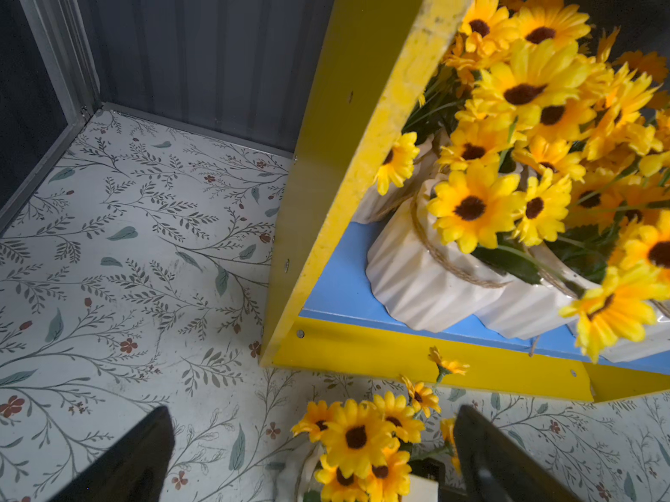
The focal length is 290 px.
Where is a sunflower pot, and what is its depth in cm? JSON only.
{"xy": [428, 298], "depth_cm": 19.7}
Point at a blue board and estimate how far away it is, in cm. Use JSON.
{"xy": [342, 300], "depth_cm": 22.3}
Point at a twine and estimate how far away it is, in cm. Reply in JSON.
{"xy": [488, 284], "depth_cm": 17.9}
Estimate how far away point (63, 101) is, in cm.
44.5
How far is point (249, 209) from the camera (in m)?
0.431
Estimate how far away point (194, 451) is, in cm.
26.2
